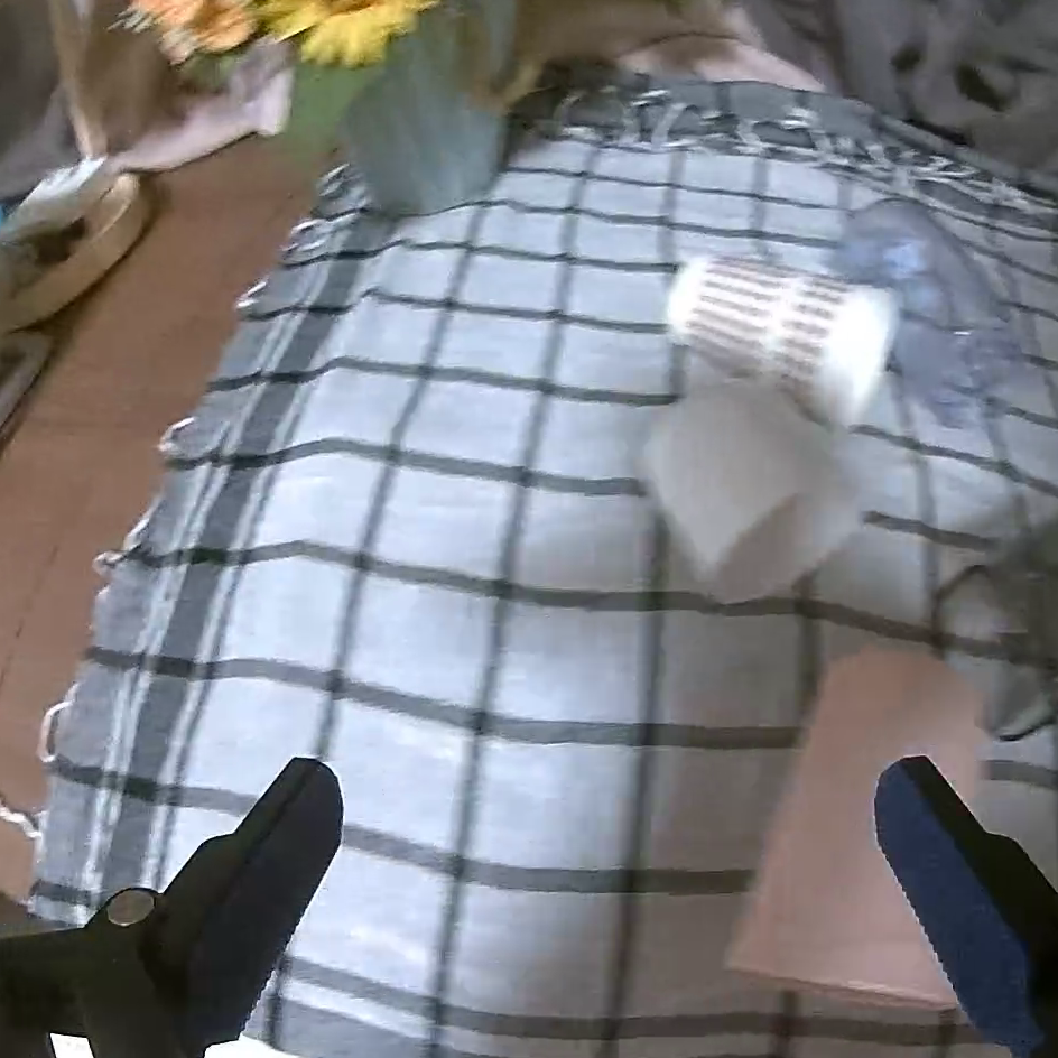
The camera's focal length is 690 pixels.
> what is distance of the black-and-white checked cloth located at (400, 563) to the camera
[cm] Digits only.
27.3
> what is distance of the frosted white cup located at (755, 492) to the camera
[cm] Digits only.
22.0
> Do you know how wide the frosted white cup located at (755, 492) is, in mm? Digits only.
70
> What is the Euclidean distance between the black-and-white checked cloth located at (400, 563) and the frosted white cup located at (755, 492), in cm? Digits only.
14.5
